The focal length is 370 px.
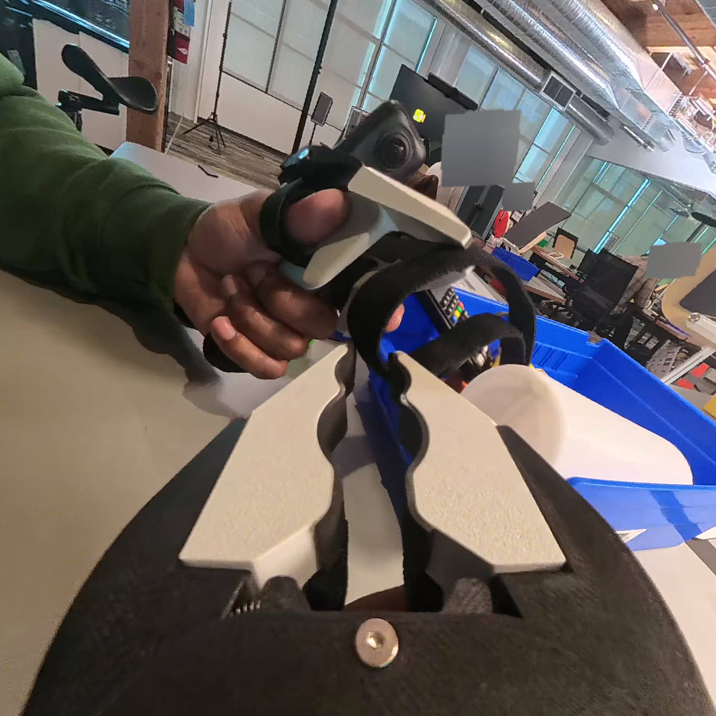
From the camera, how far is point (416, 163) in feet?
0.880

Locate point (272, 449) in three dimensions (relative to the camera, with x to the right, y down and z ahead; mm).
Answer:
(-19, 22, 85)

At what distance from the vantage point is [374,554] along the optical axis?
0.200 metres

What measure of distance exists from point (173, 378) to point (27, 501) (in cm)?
10.6

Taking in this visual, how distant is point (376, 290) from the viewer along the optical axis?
0.142m

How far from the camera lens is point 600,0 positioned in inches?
176.15

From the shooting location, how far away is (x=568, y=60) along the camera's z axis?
15.868 ft

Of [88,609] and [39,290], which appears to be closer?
[88,609]

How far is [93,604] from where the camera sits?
5.6 centimetres

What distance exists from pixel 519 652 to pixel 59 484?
8.00 inches

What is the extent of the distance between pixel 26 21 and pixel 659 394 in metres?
4.947

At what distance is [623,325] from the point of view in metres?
3.614

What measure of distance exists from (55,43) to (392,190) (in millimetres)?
4185

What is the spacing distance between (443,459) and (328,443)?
0.035m

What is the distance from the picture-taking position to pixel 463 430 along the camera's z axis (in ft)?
0.298

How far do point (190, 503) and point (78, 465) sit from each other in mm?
152

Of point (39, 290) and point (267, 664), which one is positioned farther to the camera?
point (39, 290)

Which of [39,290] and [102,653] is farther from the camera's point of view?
[39,290]

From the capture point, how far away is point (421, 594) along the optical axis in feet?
0.579

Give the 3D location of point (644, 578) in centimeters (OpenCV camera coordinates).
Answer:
(4.9, 3.8, 5.7)

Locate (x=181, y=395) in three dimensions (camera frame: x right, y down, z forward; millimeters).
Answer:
(-113, 26, 247)
